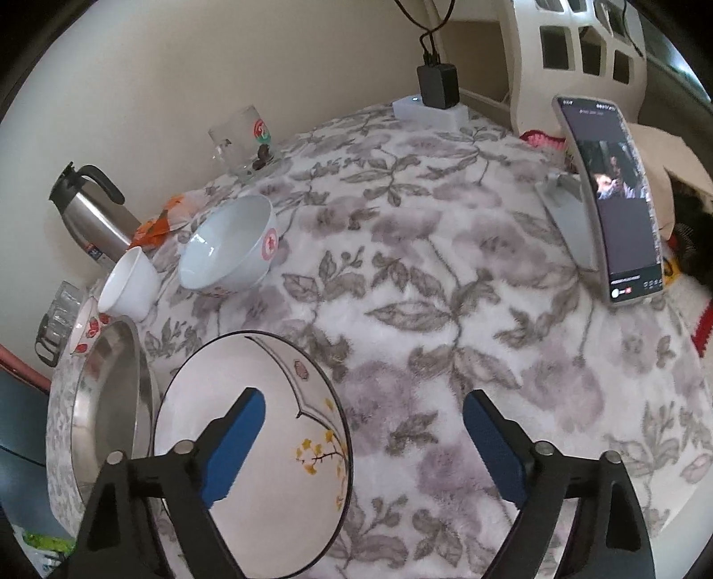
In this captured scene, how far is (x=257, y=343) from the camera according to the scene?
0.191m

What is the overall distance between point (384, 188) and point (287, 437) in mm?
249

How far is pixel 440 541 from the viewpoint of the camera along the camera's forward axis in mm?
114

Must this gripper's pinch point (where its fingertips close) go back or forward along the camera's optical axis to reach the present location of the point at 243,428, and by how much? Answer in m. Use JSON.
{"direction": "back", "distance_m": 0.043}

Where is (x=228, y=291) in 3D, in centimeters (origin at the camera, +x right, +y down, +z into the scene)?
(-11.2, -1.9, 21.3)

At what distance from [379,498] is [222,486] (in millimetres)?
109

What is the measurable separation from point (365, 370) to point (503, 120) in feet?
1.331

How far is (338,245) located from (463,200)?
12.6 centimetres

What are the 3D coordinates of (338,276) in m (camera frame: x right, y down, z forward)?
(-0.019, -0.031, 0.225)

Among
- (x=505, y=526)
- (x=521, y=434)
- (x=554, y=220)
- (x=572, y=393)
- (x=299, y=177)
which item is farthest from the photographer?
(x=299, y=177)

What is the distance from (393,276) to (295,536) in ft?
0.658

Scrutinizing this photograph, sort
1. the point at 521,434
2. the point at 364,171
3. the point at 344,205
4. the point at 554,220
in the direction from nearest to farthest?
the point at 521,434 → the point at 554,220 → the point at 344,205 → the point at 364,171

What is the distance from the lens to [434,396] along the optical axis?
15.9 centimetres

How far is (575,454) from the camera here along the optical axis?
0.112m

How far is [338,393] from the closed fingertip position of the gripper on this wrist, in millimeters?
55

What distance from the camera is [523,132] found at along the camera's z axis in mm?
256

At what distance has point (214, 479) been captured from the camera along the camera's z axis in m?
0.061

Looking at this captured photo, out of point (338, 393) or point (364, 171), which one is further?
point (364, 171)

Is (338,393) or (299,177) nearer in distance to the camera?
(338,393)

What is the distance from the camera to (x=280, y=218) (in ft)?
0.963

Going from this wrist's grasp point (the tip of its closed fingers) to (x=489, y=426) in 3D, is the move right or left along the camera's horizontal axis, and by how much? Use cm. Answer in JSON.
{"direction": "right", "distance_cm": 4.3}

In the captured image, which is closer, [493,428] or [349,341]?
[493,428]

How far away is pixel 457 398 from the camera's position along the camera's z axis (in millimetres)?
154

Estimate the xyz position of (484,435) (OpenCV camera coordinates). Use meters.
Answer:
(0.044, 0.044, 0.084)

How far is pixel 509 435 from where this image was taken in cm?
7.2

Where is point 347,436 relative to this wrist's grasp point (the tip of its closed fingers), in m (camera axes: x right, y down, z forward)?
(-0.008, 0.028, 0.005)

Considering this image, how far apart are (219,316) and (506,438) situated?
0.261 metres
